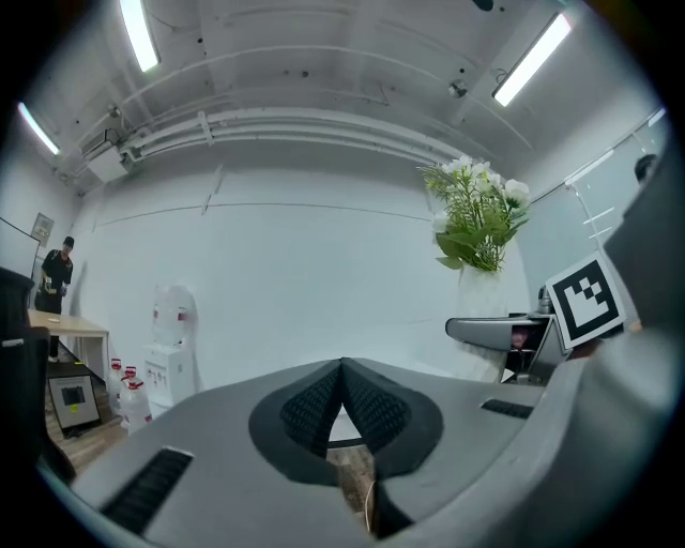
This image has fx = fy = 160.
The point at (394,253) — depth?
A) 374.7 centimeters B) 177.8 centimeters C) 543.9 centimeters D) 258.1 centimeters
B)
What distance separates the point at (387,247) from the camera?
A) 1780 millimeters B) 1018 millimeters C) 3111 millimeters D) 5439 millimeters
A)
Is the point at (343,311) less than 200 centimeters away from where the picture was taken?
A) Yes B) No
A)
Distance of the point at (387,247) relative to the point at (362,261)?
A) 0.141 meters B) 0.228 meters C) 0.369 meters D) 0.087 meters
C)
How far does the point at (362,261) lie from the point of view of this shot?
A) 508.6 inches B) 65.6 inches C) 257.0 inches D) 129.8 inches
B)
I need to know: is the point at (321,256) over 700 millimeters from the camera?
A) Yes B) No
A)
